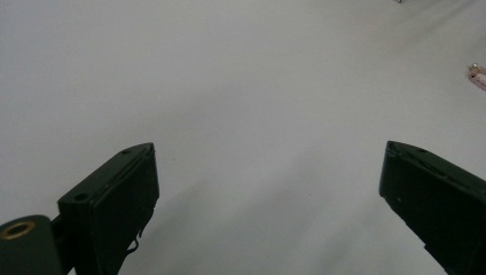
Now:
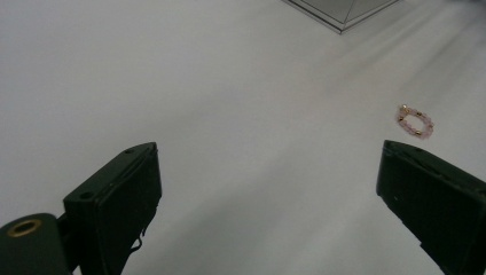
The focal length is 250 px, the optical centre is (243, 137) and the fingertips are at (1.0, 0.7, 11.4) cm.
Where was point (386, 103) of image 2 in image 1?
[452, 65]
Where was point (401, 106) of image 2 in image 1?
[471, 65]
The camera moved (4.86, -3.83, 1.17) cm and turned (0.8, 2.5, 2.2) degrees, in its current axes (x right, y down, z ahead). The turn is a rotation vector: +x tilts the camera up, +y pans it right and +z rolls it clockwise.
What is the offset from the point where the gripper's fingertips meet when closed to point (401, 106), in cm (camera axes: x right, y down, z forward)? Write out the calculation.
Match in image 1: (471, 65)
Lens distortion: small
Corrected for the turn = (471, 65) rotated by (-0.8, -2.5, -2.2) degrees = (448, 63)
Parallax in x = 448 - 401 = 47 px
Pixels from centre = 448 - 243 = 205 px
Depth = (focal length × move right - pixels from centre × move ahead) / parallax = (250 × 4.86 - 205 × 1.17) / 47 = (1215 - 239.85) / 47 = 975.15 / 47 = 20.7 cm
Right of the camera ≈ 13.3 cm
Down from the camera ≈ -2.6 cm
Offset = (right, down, depth) - fingertips = (13.3, -2.6, 20.7) - (1.0, 0.7, 11.4) = (12.3, -3.3, 9.3) cm
Between the fingers? no
